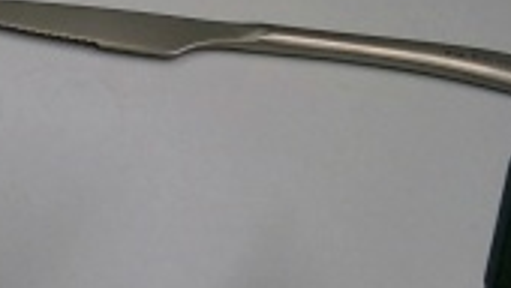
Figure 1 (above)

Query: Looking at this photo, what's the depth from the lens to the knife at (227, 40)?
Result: The depth is 9.3 inches.
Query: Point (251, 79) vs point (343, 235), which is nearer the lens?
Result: Point (343, 235) is closer to the camera.
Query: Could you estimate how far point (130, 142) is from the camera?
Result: The depth is 7.8 inches.
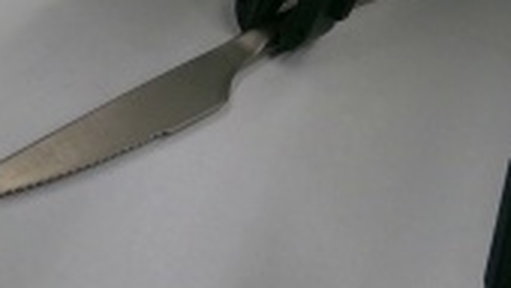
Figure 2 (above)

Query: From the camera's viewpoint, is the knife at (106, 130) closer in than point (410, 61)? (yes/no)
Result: yes
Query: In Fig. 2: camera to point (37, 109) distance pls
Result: Its depth is about 7.8 inches.
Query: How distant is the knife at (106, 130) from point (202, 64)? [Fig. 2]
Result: Looks like 1.9 inches.
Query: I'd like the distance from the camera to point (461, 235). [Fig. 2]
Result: 8.2 inches, roughly.
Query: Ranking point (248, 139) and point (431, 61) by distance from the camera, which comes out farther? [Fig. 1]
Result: Point (431, 61) lies farther out.
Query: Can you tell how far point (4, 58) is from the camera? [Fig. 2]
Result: 8.2 inches, roughly.
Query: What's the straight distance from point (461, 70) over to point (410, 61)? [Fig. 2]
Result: Roughly 0.8 inches.
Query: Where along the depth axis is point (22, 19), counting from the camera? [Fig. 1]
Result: Roughly 8.5 inches from the viewpoint.
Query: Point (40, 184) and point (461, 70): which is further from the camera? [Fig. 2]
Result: The more distant is point (461, 70).
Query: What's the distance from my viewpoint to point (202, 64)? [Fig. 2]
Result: About 8.9 inches from the camera.
